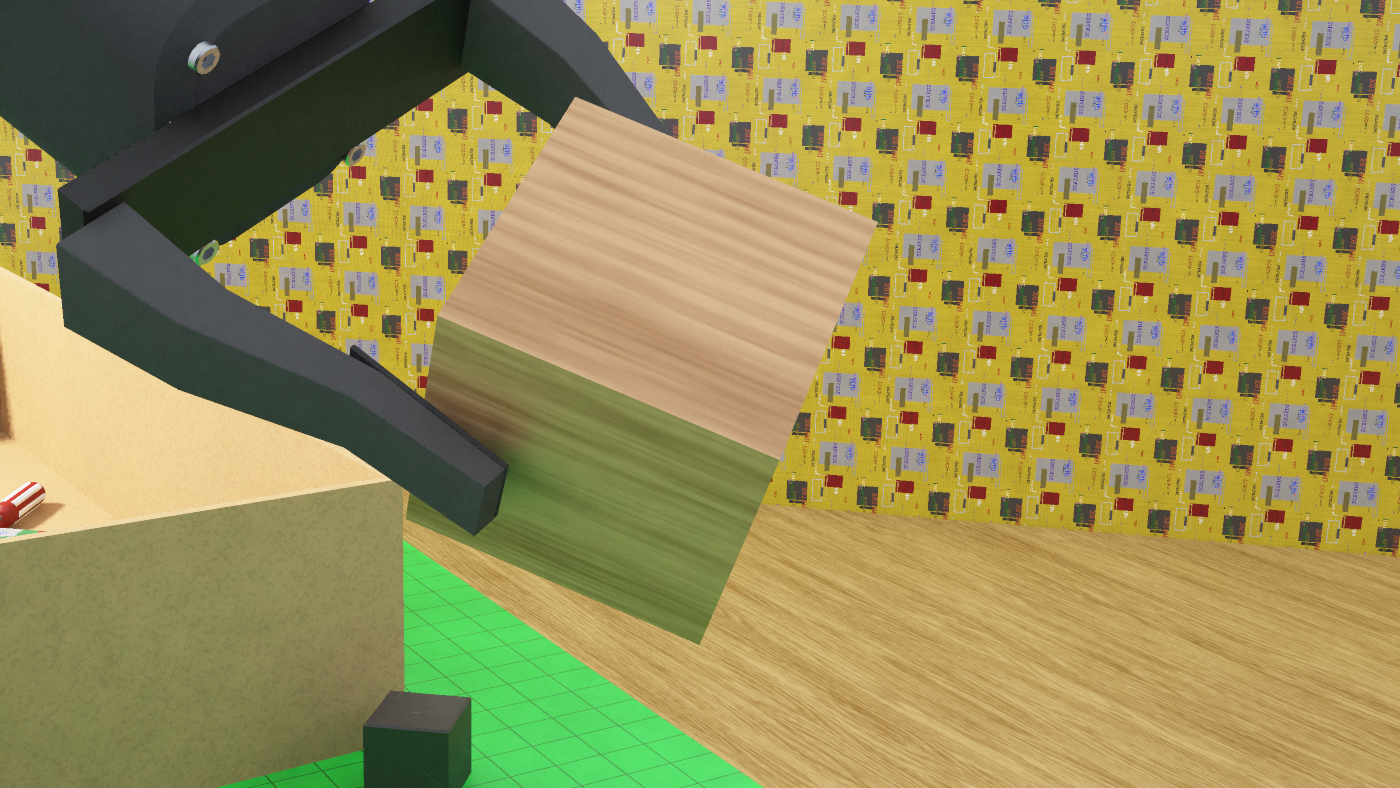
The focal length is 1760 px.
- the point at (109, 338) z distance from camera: 251mm
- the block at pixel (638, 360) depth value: 231mm
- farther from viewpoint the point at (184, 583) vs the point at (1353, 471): The point at (1353, 471)
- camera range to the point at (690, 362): 233mm
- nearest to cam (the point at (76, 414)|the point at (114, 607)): The point at (114, 607)
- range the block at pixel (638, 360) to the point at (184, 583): 516mm
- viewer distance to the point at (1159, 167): 3909mm
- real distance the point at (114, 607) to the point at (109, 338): 468mm
